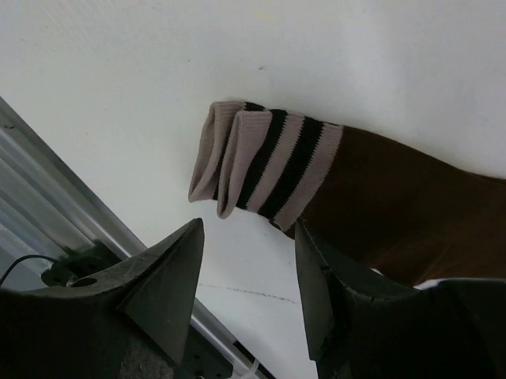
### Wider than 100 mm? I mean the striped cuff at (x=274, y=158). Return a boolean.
False

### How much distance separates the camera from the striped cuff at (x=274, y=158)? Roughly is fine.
About 17 cm.

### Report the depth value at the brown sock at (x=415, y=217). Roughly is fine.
It's about 18 cm away.

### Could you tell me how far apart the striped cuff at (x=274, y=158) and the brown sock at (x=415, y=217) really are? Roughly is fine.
Close to 9 cm.

